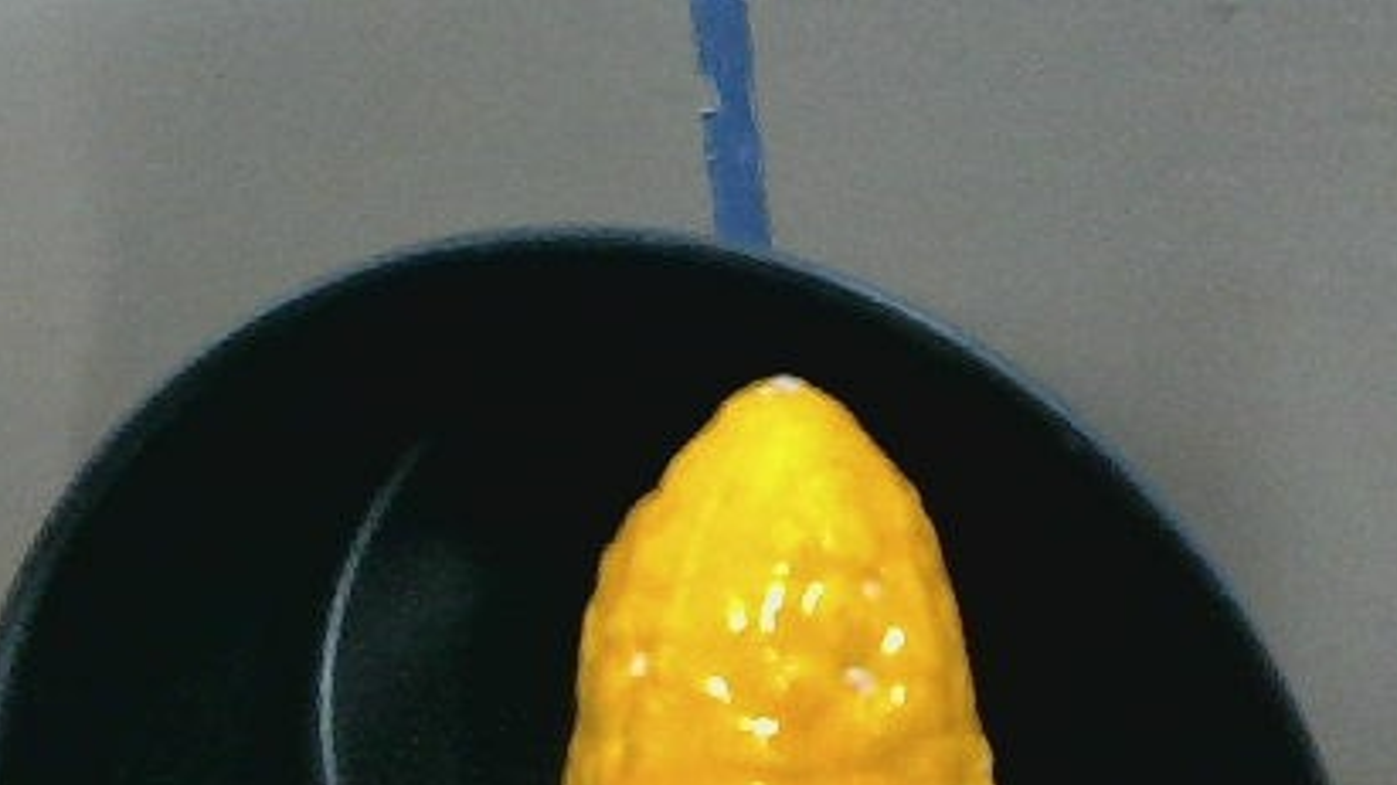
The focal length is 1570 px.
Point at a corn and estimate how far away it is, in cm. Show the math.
Location: (780, 759)
Endpoints: (572, 730), (984, 730)
Apparent span = 984 - 572 = 412 px
Real span ~ 4.5 cm
Distance from the camera = focal length * real span / apparent span = 1570 * 4.5 / 412 = 17.1 cm
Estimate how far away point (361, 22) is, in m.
0.291
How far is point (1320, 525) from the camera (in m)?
0.248
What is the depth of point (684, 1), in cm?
27.4
